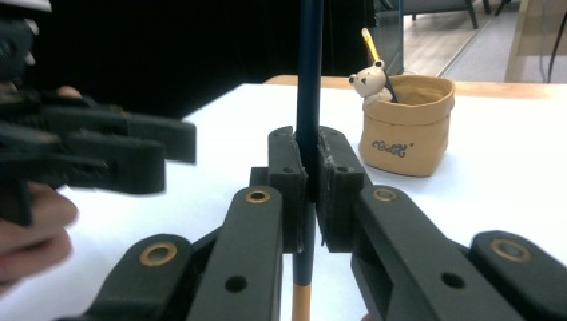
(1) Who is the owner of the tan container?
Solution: The photo cannot show this.
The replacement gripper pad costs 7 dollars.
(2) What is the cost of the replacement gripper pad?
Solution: The replacement gripper pad costs 7 dollars.
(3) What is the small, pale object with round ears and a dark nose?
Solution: It is a small bear figure.
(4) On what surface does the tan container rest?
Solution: The tan container rests on a white tabletop.
(5) For this image, determine the depth of pixel (379, 157). I need it in centimeters. Round it. Digits only.
Solution: 28
